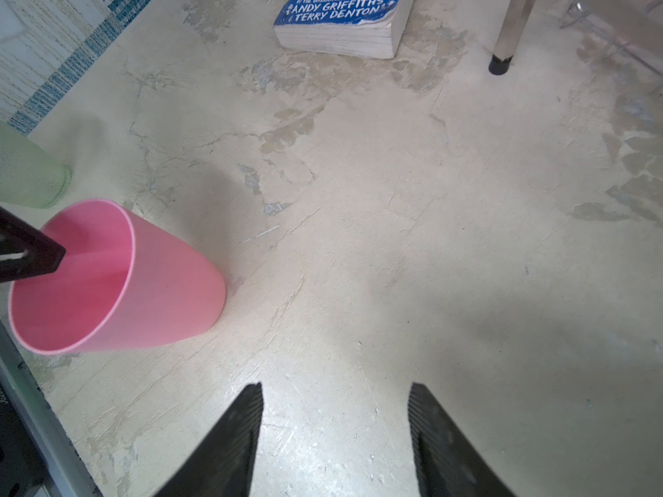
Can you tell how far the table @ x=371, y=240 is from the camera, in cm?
22.6 centimetres

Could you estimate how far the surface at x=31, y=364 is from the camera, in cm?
26.5 centimetres

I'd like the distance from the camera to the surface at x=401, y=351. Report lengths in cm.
19.9 centimetres

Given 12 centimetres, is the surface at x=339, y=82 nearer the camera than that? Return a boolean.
false

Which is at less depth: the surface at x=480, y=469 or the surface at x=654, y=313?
the surface at x=480, y=469

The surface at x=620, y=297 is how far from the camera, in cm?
17.9 centimetres

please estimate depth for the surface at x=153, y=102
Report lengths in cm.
33.2 centimetres

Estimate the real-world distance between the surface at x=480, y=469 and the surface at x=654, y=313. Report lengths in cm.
20.4 centimetres

